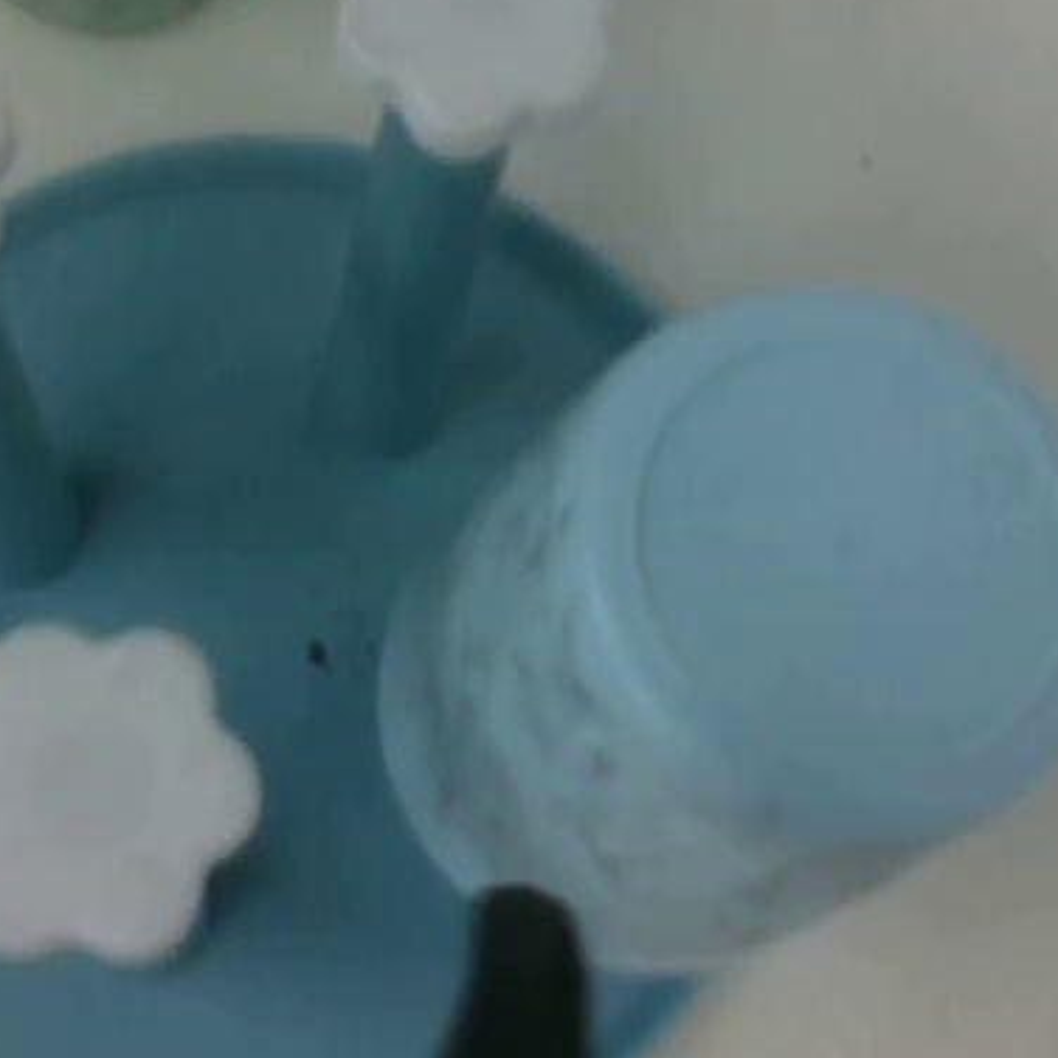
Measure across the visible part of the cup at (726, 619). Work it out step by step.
Actual span ≈ 6.1 cm
Opposite edges: (548, 437), (941, 839)
Span in pixels = √((941 - 548)² + (839 - 437)²) = 562 px
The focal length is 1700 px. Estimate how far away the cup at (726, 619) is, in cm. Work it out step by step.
Depth = focal length · actual span / span in pixels = 1700 · 6.1 / 562 = 18.5 cm
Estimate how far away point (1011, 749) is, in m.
0.177
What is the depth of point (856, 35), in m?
0.366
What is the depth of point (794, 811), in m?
0.177
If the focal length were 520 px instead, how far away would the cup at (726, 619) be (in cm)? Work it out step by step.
Depth = focal length · actual span / span in pixels = 520 · 6.1 / 562 = 5.6 cm
